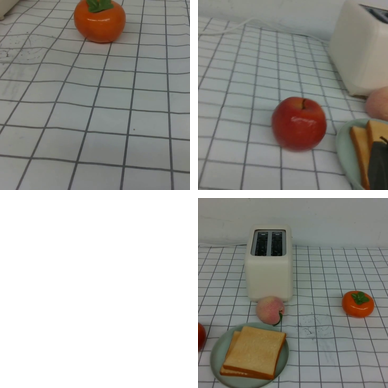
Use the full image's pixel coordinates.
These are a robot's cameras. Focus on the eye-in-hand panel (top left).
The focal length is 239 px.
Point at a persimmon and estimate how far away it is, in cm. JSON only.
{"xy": [99, 22], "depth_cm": 37.5}
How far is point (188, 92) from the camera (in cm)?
32.4
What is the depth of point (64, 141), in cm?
26.5
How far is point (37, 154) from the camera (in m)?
0.252
